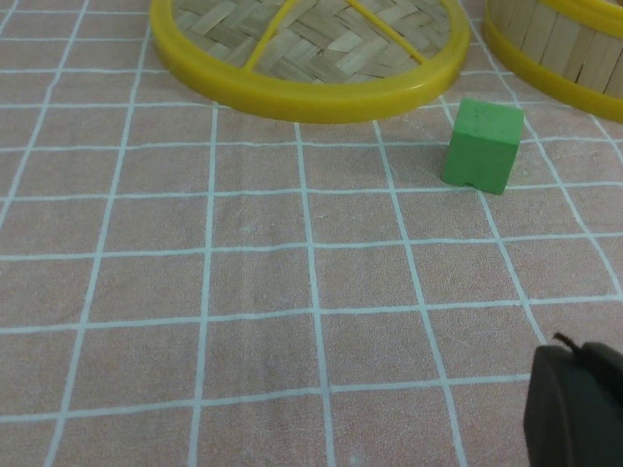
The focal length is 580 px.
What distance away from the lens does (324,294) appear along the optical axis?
0.264m

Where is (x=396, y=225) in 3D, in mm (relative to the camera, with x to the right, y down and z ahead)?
(44, -4, 298)

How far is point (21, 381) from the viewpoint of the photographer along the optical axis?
0.229 meters

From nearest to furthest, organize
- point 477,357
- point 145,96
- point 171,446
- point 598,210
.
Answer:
point 171,446 → point 477,357 → point 598,210 → point 145,96

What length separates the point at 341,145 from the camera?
13.43 inches

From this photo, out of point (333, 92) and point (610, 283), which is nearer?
point (610, 283)

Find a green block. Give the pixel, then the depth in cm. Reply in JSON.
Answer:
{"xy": [483, 153], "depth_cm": 30.4}

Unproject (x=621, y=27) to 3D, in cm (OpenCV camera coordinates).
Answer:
(18.2, -12.1, 33.9)

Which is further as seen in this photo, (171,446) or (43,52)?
(43,52)

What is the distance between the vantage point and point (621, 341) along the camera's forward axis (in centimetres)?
25.4

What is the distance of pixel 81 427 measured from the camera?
217mm

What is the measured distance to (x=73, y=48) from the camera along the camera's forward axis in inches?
15.64

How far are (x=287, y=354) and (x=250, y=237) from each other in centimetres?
6.9

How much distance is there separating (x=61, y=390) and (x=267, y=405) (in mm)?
77

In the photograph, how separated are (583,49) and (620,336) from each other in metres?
0.194

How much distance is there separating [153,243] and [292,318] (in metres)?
0.078

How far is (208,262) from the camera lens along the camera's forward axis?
27.5cm

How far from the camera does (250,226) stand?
0.292 m
